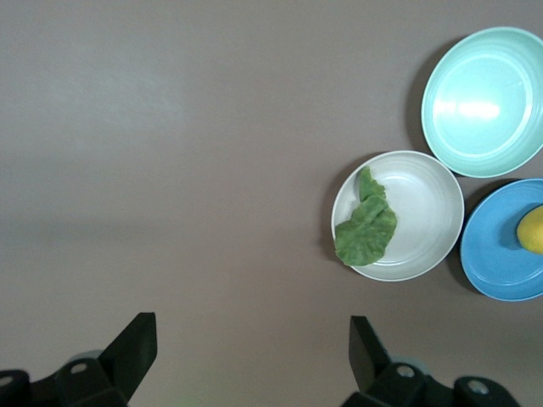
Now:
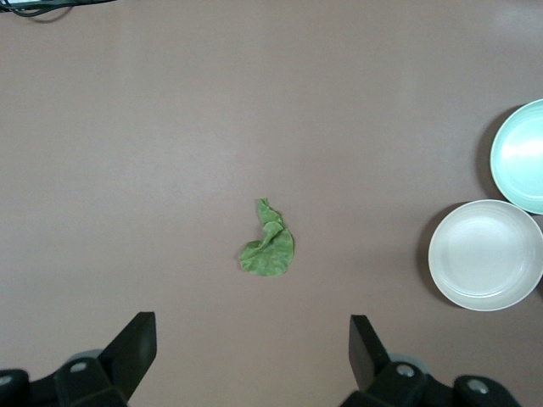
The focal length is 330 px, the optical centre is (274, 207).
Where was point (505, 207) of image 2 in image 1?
[429, 163]
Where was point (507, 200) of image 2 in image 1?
[433, 155]
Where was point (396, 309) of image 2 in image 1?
[291, 273]
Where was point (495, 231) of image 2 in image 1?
[414, 190]
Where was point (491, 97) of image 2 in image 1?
[437, 19]
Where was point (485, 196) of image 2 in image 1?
[410, 146]
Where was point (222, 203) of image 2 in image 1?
[74, 119]
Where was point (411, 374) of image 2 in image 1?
on the gripper
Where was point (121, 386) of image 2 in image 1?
on the gripper
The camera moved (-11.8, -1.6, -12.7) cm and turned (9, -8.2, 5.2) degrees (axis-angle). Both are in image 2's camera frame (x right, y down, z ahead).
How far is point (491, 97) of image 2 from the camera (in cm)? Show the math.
Same point in image 1: (437, 19)
Lens distortion: small
With the camera's turn undone = (437, 19) rotated by (-9, 8.2, -5.2) degrees = (468, 55)
Disparity in y = 55 - 97 = -42 px
Pixels from centre = 55 - 207 = -152 px
Depth = (focal length * move down - pixels from centre * move ahead) / disparity = (330 * (-1.6) - (-152) * (-12.7)) / (-42) = (-528 - 1930.4) / (-42) = -2458.4 / (-42) = 58.5 cm
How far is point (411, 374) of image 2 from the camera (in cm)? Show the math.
Same point in image 1: it moves with the camera, so can't triangulate
Estimated depth ~ 10.2 cm
